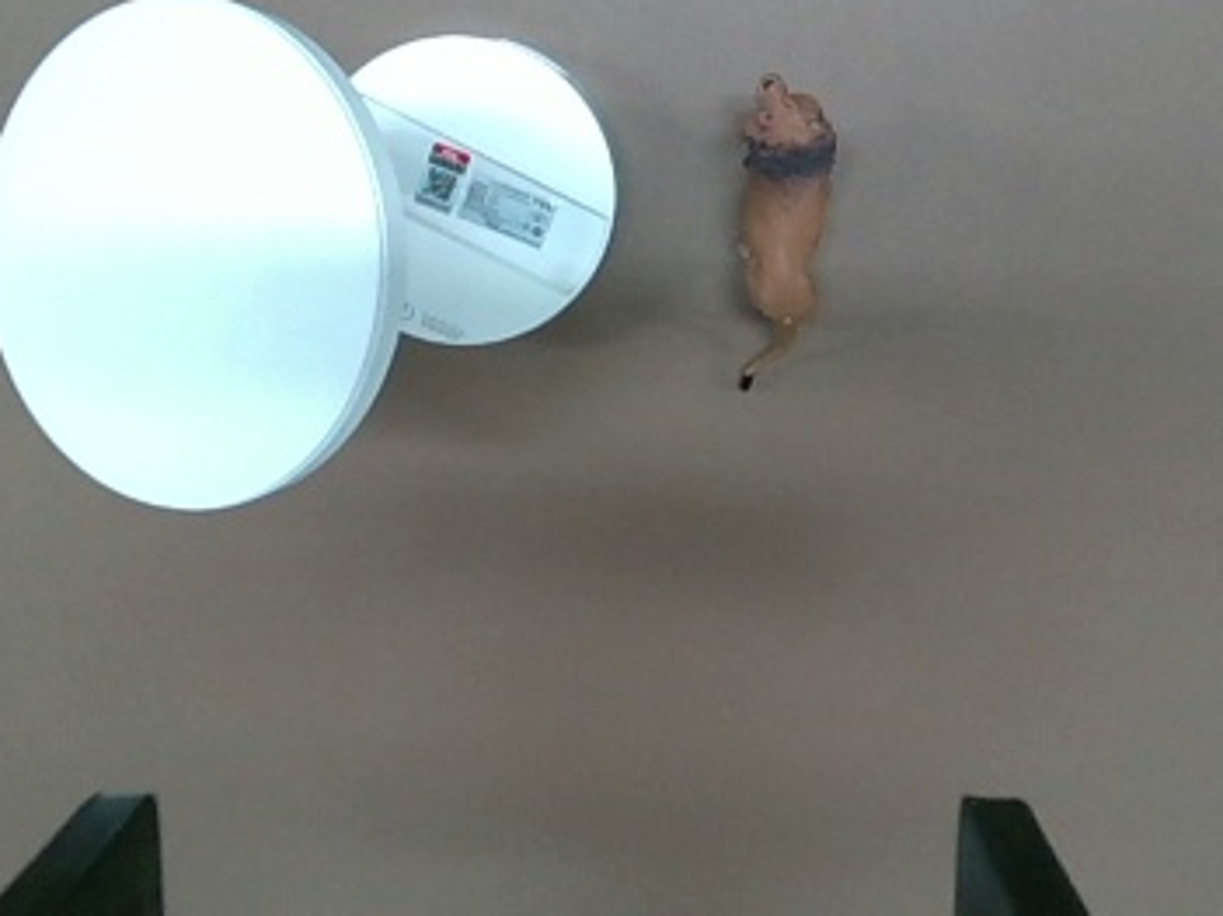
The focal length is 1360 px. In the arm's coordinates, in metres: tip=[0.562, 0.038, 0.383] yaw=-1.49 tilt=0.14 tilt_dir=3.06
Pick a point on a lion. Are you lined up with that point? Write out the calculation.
Lion: pixel (778, 231)
Where the gripper would land: (645, 249)
Gap right in the picture ≈ 0.050 m
Gap up in the picture ≈ 0.014 m
Picture right, in the arm's axes = (cos(yaw), sin(yaw)) = (cos(-1.49), sin(-1.49)) = (0.081, -0.997)
Picture up, in the arm's axes = (-sin(yaw), cos(yaw)) = (0.997, 0.081)
Move = gap right × picture right + gap up × picture up = 0.050 × (0.081, -0.997) + 0.014 × (0.997, 0.081) = (0.018, -0.049) m
Goal = tip + move = (0.562, 0.038) + (0.018, -0.049) = (0.580, -0.011) m
Length of the move = √(0.018² + (-0.049)²) = 0.052 m
Lined up (within 0.02 m)? 0.052 ≥ 0.02, so no
